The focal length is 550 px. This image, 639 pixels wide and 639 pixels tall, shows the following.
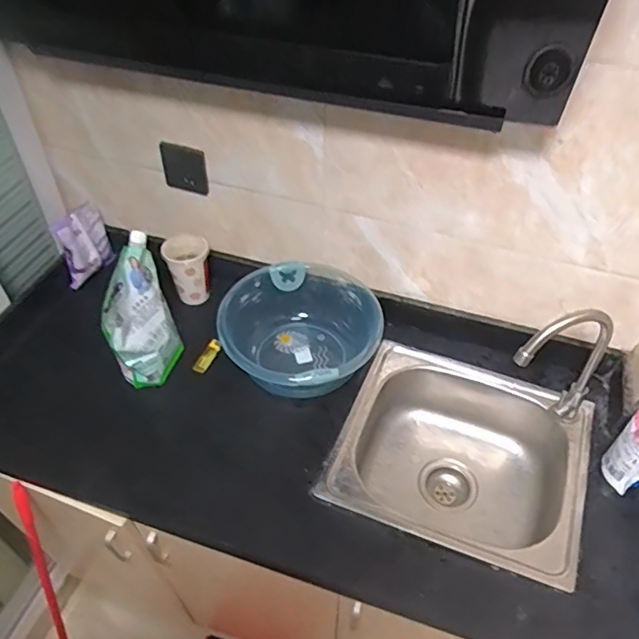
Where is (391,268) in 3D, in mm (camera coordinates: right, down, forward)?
(139, -97, 1067)

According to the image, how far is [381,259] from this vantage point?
106.1 centimetres

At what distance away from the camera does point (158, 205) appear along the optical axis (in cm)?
116.9

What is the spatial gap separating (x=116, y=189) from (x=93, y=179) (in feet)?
0.154

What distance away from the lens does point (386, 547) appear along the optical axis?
0.814 m

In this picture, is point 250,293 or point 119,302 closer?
point 119,302

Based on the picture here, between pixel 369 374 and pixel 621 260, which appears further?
pixel 369 374

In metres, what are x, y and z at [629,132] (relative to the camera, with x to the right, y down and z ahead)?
(0.425, -0.253, 0.766)

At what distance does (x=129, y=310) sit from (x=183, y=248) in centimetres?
21.7

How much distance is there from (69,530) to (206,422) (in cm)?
66.1

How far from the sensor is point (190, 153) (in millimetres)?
1045

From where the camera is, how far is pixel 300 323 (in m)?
1.091

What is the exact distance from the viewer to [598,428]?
0.965 meters

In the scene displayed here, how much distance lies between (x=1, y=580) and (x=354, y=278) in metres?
1.154

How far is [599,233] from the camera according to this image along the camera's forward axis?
0.872m

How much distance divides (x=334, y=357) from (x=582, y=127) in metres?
0.551

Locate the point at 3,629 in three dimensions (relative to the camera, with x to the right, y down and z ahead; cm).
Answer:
(-80.7, 79.2, 136.0)

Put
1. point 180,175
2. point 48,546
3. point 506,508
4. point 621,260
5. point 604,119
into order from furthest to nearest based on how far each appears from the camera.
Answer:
point 48,546 → point 180,175 → point 506,508 → point 621,260 → point 604,119

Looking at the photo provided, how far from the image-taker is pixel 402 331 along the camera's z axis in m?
1.161

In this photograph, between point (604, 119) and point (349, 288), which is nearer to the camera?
point (604, 119)

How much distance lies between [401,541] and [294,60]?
91.7 centimetres

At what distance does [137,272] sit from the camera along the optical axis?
3.093 ft

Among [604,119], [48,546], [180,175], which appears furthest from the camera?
[48,546]
